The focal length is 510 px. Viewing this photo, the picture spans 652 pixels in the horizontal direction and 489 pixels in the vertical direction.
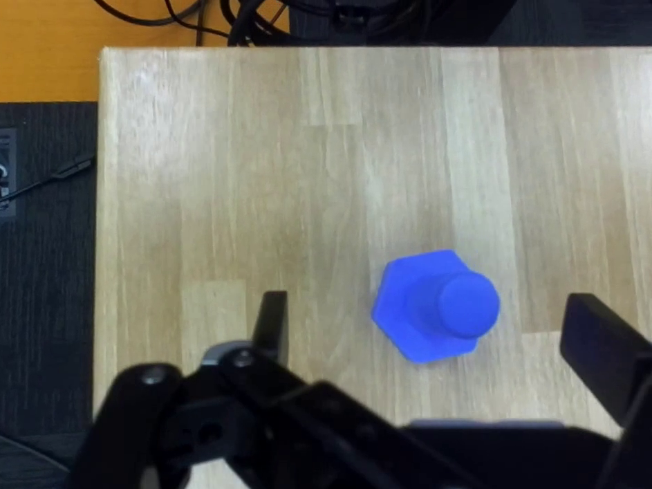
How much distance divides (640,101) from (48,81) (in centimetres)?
110.6

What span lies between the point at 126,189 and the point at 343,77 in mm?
112

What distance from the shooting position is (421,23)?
381 millimetres

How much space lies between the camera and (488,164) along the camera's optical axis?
238 millimetres

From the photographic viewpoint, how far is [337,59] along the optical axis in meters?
0.239

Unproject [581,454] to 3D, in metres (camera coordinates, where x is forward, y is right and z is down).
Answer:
(0.088, 0.045, 0.037)

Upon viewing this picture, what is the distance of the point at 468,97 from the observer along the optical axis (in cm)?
24.1

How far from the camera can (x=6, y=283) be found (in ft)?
3.270

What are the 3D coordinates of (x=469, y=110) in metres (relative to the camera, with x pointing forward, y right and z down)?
(0.240, 0.068, -0.064)

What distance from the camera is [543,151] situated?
240mm

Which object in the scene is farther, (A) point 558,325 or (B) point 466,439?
(A) point 558,325

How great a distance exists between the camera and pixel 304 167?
23.3 centimetres

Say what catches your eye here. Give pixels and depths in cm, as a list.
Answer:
- counter (203, 169): 23.1 cm
- blue screw (434, 309): 17.3 cm

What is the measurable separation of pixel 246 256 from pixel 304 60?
9.6 cm

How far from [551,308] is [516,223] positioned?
1.66 inches

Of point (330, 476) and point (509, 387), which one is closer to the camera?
point (330, 476)

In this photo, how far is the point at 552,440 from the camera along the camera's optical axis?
0.092 meters
